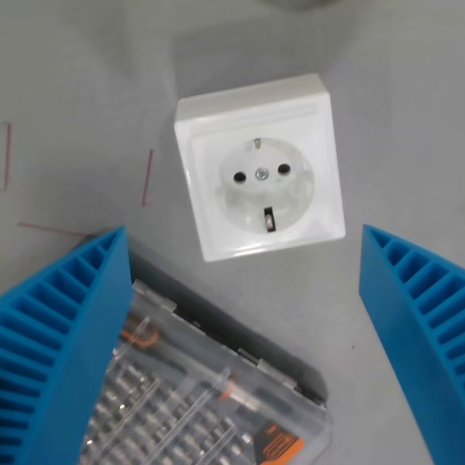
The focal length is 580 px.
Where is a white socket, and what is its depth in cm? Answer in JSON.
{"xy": [257, 147], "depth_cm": 23.4}
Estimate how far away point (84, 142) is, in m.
0.277
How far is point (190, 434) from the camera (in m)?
0.320
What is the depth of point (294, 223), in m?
0.241
